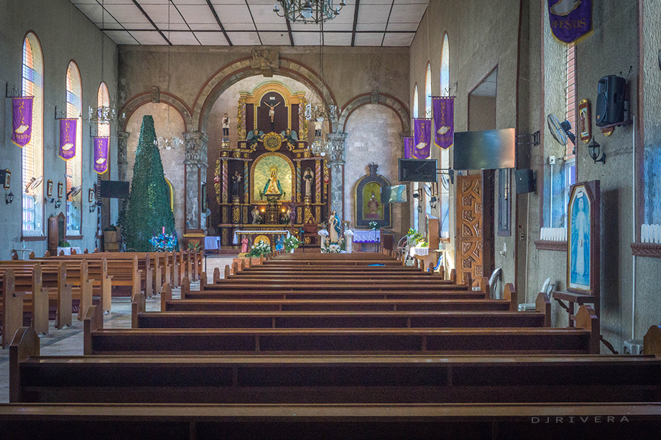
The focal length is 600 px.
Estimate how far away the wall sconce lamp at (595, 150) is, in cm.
611.3
